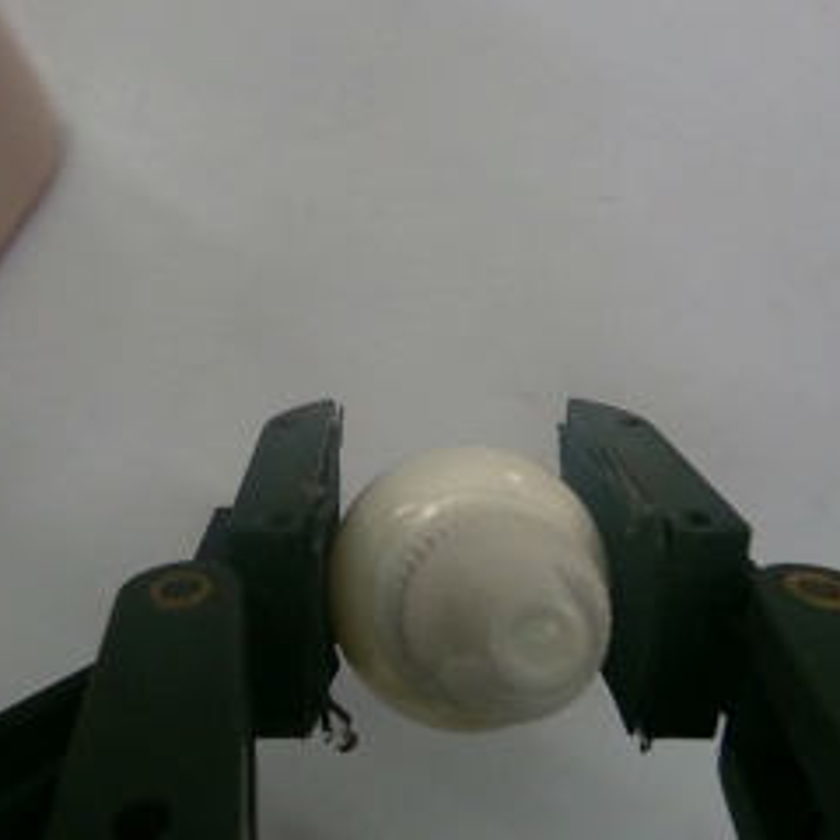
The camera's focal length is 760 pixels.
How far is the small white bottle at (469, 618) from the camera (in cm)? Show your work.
Real span ≈ 2.9 cm
Edge pixels: (469, 449), (469, 729)
Apparent span = 729 - 449 = 280 px
Depth = focal length × real span / apparent span = 760 × 2.9 / 280 = 7.9 cm
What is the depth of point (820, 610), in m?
0.07
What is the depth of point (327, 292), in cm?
18.0
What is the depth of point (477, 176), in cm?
18.7
